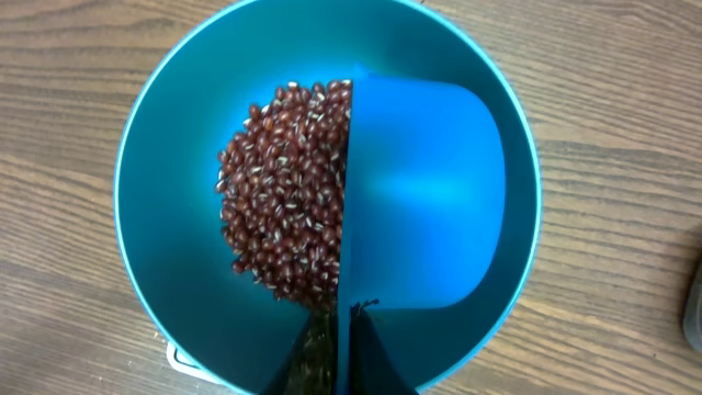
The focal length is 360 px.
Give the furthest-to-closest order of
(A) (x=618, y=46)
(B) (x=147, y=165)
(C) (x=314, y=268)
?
(A) (x=618, y=46), (C) (x=314, y=268), (B) (x=147, y=165)

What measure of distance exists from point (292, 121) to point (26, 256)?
217 mm

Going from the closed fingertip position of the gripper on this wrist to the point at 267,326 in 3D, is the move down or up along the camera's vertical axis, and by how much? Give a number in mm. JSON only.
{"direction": "down", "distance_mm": 29}

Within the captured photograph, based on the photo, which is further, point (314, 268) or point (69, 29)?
point (69, 29)

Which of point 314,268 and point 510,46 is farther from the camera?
point 510,46

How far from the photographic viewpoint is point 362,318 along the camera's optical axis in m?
0.08

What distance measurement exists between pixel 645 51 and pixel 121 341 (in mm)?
405

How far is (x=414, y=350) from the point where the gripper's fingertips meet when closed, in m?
0.07

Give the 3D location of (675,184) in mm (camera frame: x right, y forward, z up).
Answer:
(218, 235, 7)

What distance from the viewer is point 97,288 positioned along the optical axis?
9.59 inches

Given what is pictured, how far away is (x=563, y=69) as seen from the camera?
23.4 cm

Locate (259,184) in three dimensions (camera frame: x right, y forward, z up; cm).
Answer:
(-4.6, 18.4, 0.6)

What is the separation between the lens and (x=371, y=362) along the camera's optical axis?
6.3 centimetres

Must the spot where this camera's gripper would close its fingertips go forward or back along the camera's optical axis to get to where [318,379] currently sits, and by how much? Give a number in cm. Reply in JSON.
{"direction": "back", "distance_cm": 3.7}

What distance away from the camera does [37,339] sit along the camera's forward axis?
24.6 centimetres

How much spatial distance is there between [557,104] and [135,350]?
13.09 inches

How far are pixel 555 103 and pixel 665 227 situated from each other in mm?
111

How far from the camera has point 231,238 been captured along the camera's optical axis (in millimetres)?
188

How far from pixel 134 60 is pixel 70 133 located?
0.07m

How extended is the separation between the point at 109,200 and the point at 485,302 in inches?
9.59

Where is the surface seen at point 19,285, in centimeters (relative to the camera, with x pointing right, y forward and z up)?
(-22.8, 24.5, -6.3)

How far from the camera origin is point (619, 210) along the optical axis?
0.24 metres

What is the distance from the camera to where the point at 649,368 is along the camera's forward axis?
0.24 meters

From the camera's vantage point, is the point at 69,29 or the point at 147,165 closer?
the point at 147,165

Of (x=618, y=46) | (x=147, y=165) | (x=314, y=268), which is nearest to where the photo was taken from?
(x=147, y=165)

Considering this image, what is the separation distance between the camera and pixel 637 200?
0.24 m

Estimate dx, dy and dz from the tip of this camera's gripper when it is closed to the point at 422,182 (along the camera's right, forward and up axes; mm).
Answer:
(27, 35, 40)
